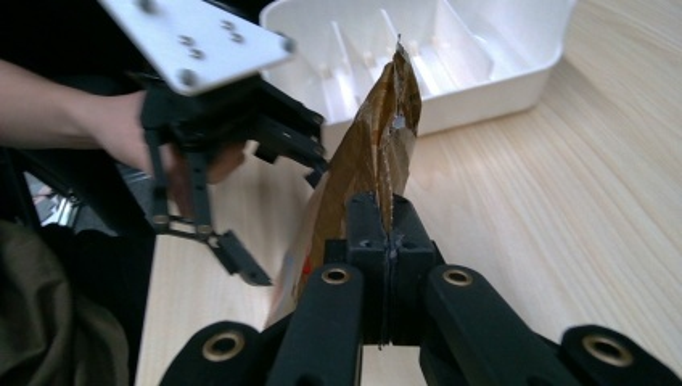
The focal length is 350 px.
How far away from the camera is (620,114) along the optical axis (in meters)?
0.290

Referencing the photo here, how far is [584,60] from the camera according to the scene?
33.6 centimetres

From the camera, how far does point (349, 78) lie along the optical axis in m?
0.371

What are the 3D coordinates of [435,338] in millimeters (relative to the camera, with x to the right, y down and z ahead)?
(20, 30, 73)

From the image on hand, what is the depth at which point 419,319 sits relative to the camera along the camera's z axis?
7.9cm

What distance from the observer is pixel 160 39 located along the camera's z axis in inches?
6.11

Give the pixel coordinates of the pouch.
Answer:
(378, 161)

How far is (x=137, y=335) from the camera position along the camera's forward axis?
0.350 m

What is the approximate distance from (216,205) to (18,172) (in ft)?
4.209

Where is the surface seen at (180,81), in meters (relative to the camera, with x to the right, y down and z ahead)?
(-0.070, -0.050, 0.154)

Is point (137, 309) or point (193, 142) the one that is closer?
point (193, 142)

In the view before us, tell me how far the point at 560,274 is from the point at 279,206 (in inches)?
8.46

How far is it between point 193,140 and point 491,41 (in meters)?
0.324

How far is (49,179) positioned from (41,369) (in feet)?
4.257

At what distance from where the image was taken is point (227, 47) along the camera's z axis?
0.167 meters

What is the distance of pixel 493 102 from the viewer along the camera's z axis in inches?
11.34

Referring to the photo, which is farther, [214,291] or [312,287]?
[214,291]

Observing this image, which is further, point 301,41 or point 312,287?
point 301,41
